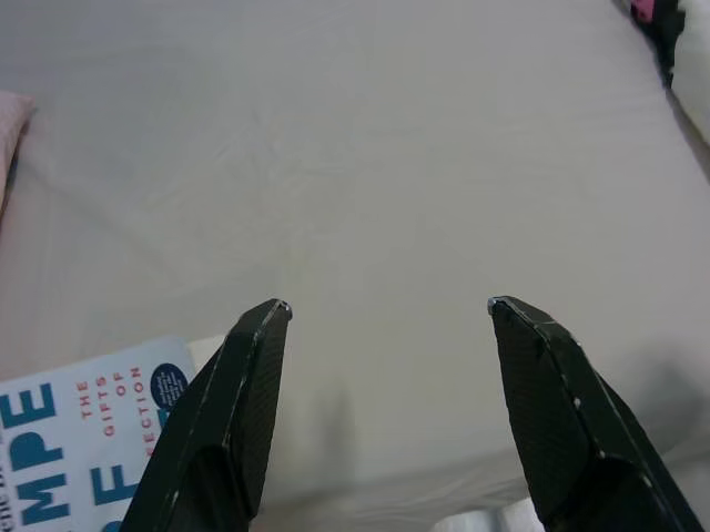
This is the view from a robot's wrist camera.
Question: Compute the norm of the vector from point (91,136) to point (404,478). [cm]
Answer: 50 centimeters

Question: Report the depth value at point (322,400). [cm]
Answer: 34 centimeters

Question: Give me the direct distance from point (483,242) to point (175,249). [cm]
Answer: 28 centimeters

